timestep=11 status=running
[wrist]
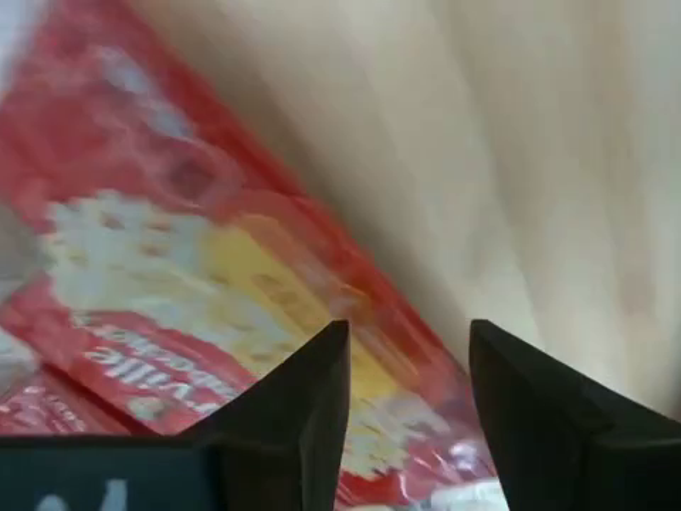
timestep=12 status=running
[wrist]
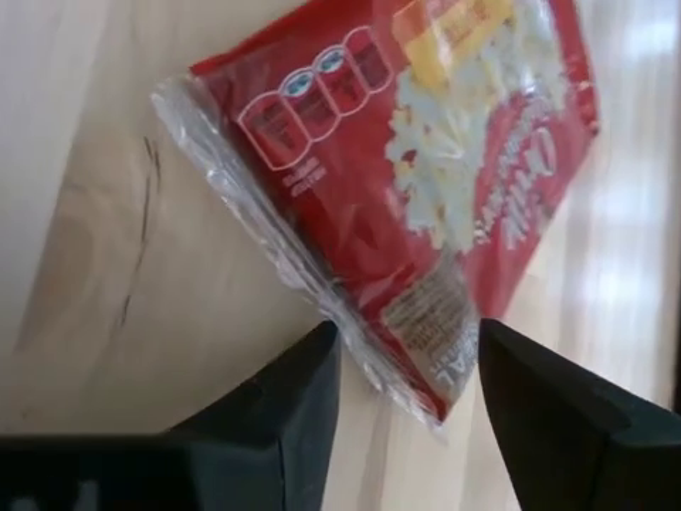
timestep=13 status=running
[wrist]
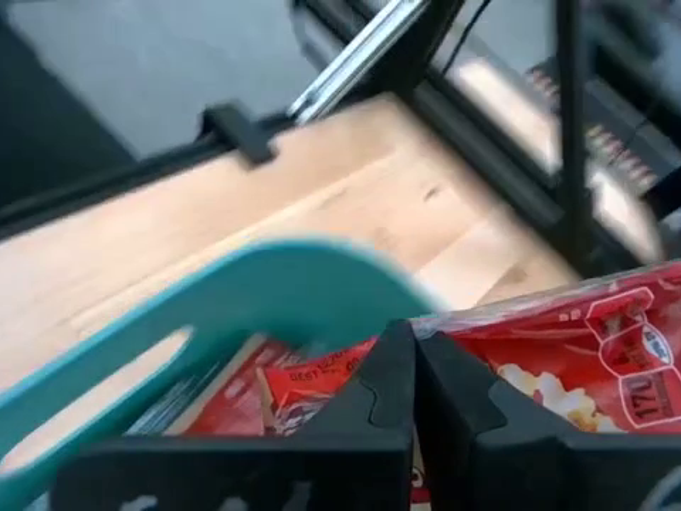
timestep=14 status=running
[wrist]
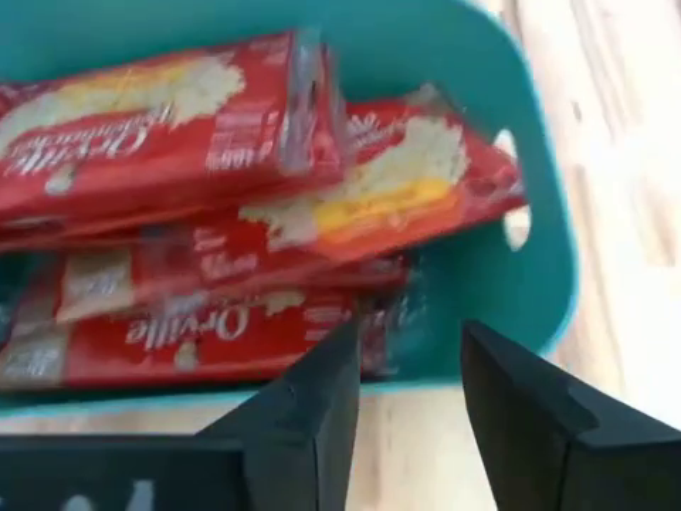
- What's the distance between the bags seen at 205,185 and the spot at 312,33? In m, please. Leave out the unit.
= 0.100
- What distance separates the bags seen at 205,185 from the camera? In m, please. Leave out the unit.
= 0.180
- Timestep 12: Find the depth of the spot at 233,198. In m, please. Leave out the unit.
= 0.089
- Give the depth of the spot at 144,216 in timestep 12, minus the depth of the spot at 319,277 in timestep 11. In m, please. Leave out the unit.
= -0.043
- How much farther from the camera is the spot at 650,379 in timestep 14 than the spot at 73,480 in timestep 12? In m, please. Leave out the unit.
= 0.249
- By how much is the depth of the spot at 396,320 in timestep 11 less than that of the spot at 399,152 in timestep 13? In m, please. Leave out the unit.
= 0.250
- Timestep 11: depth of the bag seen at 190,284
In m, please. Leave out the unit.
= 0.130
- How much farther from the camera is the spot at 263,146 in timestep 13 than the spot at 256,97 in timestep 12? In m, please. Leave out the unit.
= 0.240
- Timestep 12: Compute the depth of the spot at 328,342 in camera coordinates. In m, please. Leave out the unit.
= 0.091
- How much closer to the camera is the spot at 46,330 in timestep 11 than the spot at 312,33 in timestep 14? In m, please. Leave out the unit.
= 0.078
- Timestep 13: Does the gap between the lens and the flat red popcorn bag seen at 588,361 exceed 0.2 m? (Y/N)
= N
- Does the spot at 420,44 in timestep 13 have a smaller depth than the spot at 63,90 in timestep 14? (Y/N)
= N
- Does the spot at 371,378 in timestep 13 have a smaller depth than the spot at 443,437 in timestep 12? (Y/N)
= Y
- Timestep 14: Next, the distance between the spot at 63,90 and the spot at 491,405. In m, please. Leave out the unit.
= 0.233
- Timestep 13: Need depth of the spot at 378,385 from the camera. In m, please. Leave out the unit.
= 0.071
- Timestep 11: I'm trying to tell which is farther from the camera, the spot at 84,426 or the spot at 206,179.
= spot at 84,426
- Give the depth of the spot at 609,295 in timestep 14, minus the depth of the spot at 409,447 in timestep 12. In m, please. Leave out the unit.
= 0.176
